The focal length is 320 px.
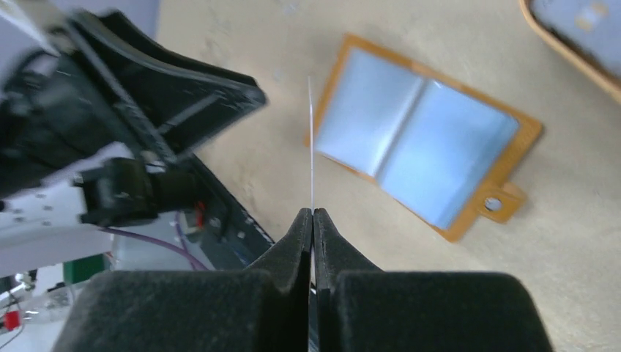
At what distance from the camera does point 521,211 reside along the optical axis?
212mm

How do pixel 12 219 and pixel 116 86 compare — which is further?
pixel 12 219

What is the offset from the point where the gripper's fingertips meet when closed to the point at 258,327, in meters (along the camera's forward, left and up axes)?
(-0.117, 0.004, 0.000)

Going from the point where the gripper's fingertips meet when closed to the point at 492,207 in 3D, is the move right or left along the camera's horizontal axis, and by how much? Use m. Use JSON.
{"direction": "right", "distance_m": 0.111}

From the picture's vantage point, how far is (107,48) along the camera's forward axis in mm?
187

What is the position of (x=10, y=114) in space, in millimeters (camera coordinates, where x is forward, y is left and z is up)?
(205, 199, 43)

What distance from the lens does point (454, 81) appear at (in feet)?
0.757

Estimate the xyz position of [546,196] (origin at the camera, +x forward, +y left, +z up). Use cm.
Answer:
(20.1, -14.7, -1.0)

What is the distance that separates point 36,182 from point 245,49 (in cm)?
25.8

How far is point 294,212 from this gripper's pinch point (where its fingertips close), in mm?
219

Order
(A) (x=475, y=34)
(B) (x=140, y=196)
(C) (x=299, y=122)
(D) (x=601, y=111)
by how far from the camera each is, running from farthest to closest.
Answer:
(B) (x=140, y=196) > (C) (x=299, y=122) > (A) (x=475, y=34) > (D) (x=601, y=111)

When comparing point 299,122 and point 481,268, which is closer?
point 481,268

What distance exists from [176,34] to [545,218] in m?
0.550

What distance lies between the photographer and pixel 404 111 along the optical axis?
248 mm

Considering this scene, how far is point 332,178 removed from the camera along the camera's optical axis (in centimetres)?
32.1

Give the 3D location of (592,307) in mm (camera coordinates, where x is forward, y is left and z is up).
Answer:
(192, -169, -77)

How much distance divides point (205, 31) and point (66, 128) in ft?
0.976

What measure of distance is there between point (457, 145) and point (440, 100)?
34 millimetres

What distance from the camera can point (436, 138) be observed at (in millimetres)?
232

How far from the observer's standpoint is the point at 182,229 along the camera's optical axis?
55.0cm

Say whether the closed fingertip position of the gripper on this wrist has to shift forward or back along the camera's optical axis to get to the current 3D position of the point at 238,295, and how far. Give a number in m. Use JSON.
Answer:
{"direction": "back", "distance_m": 0.117}

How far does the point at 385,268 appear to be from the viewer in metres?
0.291

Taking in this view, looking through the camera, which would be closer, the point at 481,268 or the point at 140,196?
the point at 481,268

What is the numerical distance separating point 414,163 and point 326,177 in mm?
104

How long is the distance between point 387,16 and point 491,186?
158mm

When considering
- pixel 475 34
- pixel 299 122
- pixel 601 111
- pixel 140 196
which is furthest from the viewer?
pixel 140 196

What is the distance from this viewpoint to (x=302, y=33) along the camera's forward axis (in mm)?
325
